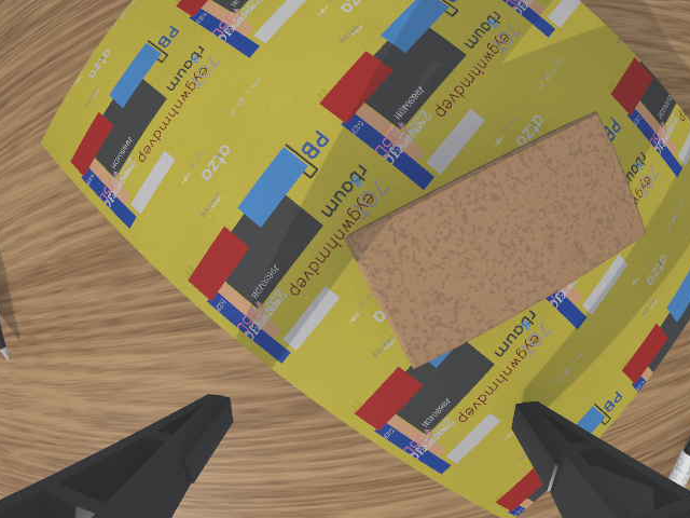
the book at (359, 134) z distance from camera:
9.2 centimeters
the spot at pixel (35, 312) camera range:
12.3 centimeters
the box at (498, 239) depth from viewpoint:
7.0 centimeters
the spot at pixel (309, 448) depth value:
11.8 centimeters
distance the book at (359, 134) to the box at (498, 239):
4.3 centimeters
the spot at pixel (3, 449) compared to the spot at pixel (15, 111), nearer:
The spot at pixel (15, 111)
